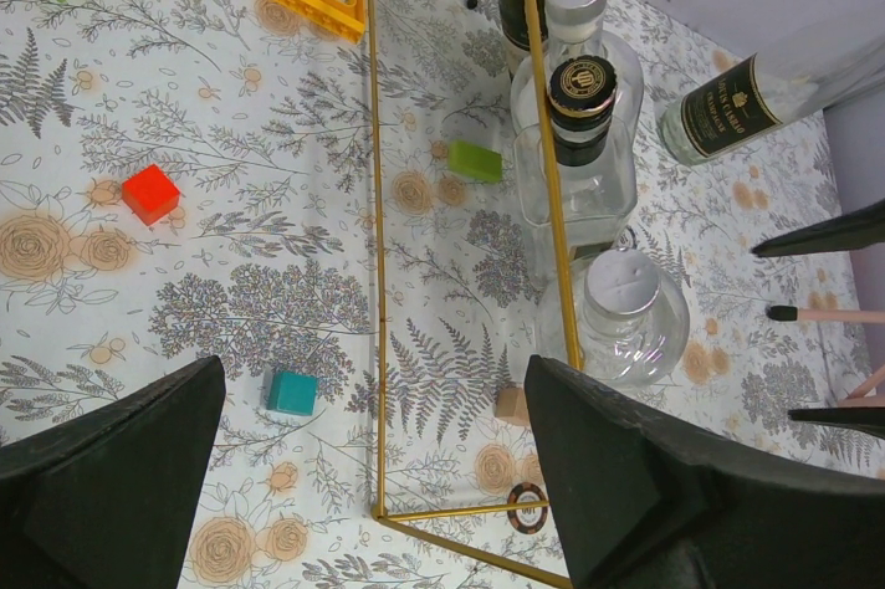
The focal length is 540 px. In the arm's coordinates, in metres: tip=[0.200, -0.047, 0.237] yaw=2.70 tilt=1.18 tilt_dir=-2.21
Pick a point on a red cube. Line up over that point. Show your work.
Red cube: at (149, 195)
Going straight down, the gripper lands at: (226, 412)
Error right in the picture ~ -0.063 m
Error up in the picture ~ 0.131 m
Picture right, in the arm's axes = (cos(yaw), sin(yaw)) = (cos(2.70), sin(2.70)) = (-0.904, 0.427)
Picture up, in the arm's axes = (-sin(yaw), cos(yaw)) = (-0.427, -0.904)
Move = error right * picture right + error up * picture up = -0.063 * (-0.904, 0.427) + 0.131 * (-0.427, -0.904) = (0.001, -0.145) m
Target = tip + move = (0.200, -0.047) + (0.001, -0.145) = (0.201, -0.192) m
Distance to move = sqrt(0.001**2 + (-0.145)**2) = 0.145 m
Lined up to begin with (within 0.02 m)? 0.145 >= 0.02, so no
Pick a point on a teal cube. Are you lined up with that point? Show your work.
Teal cube: at (290, 390)
Going straight down, the gripper lands at: (226, 412)
Error right in the picture ~ 0.035 m
Error up in the picture ~ 0.013 m
Picture right, in the arm's axes = (cos(yaw), sin(yaw)) = (cos(2.70), sin(2.70)) = (-0.904, 0.427)
Picture up, in the arm's axes = (-sin(yaw), cos(yaw)) = (-0.427, -0.904)
Move = error right * picture right + error up * picture up = 0.035 * (-0.904, 0.427) + 0.013 * (-0.427, -0.904) = (-0.037, 0.003) m
Target = tip + move = (0.200, -0.047) + (-0.037, 0.003) = (0.163, -0.044) m
Distance to move = sqrt((-0.037)**2 + 0.003**2) = 0.037 m
Lined up (within 0.02 m)? 0.037 >= 0.02, so no
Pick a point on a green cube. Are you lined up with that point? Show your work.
Green cube: at (476, 160)
Going straight down, the gripper lands at: (226, 412)
Error right in the picture ~ 0.203 m
Error up in the picture ~ 0.229 m
Picture right, in the arm's axes = (cos(yaw), sin(yaw)) = (cos(2.70), sin(2.70)) = (-0.904, 0.427)
Picture up, in the arm's axes = (-sin(yaw), cos(yaw)) = (-0.427, -0.904)
Move = error right * picture right + error up * picture up = 0.203 * (-0.904, 0.427) + 0.229 * (-0.427, -0.904) = (-0.281, -0.120) m
Target = tip + move = (0.200, -0.047) + (-0.281, -0.120) = (-0.081, -0.167) m
Distance to move = sqrt((-0.281)**2 + (-0.120)**2) = 0.306 m
Lined up (within 0.02 m)? 0.306 >= 0.02, so no
